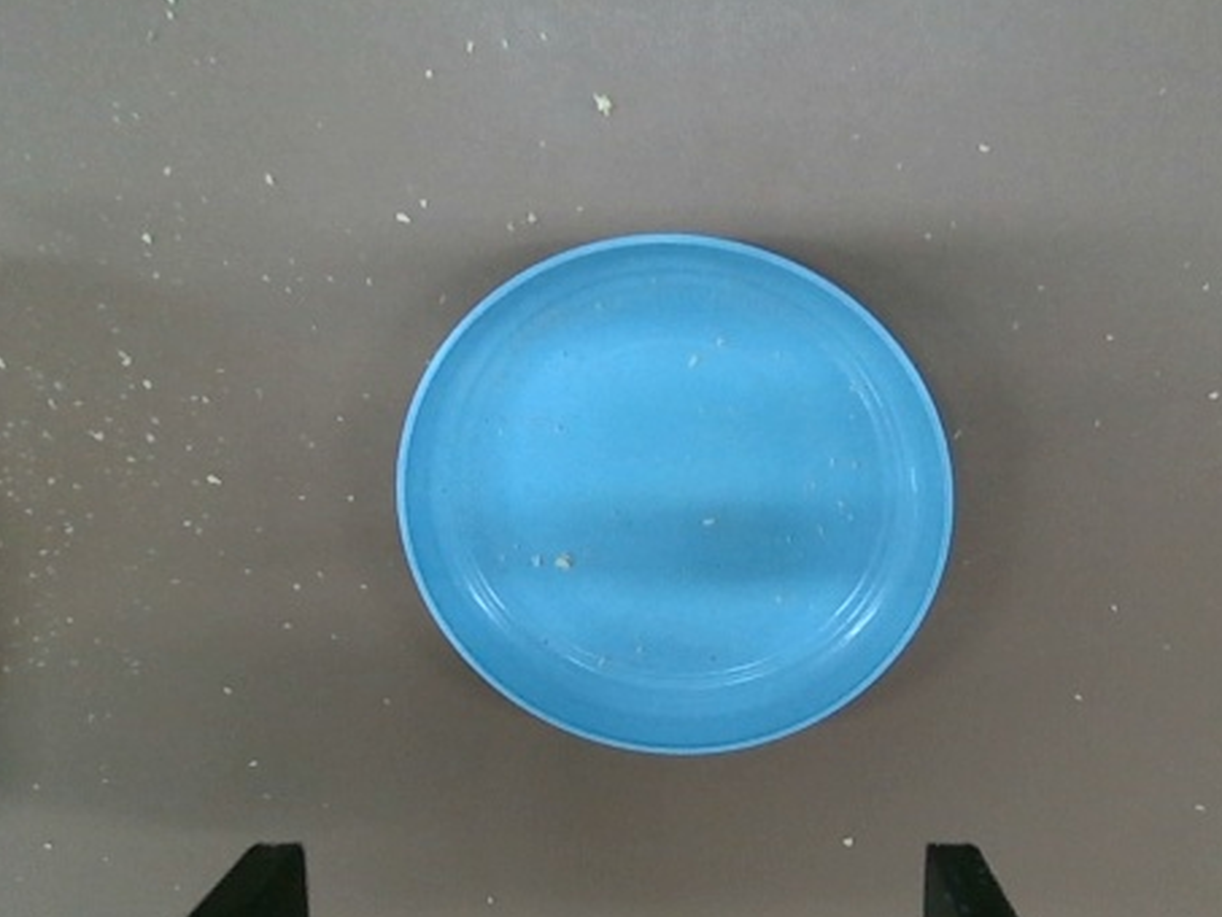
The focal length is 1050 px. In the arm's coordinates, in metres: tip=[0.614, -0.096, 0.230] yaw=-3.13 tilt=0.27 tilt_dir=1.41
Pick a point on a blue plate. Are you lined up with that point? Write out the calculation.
Blue plate: at (673, 473)
Going straight down, the gripper lands at: (685, 420)
Gap right in the picture ≈ -0.005 m
Gap up in the picture ≈ -0.021 m
Picture right, in the arm's axes = (cos(yaw), sin(yaw)) = (cos(-3.13), sin(-3.13)) = (-1.000, -0.012)
Picture up, in the arm's axes = (-sin(yaw), cos(yaw)) = (0.012, -1.000)
Move = gap right · picture right + gap up · picture up = -0.005 · (-1.000, -0.012) + (-0.021) · (0.012, -1.000) = (0.005, 0.021) m
Target = tip + move = (0.614, -0.096) + (0.005, 0.021) = (0.619, -0.075) m
Length of the move = √(0.005² + 0.021²) = 0.022 m
Lined up (within 0.02 m)? 0.022 ≥ 0.02, so no
